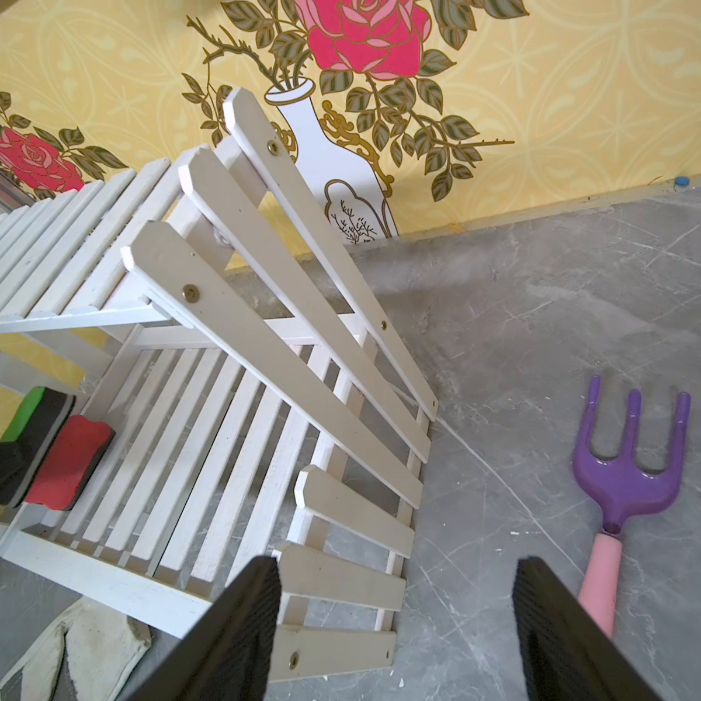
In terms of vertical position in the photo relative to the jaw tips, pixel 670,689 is further down.
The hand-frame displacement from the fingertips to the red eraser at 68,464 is 26.7 cm left, 13.5 cm down and 18.9 cm forward.
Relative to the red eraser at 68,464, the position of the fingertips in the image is lower.
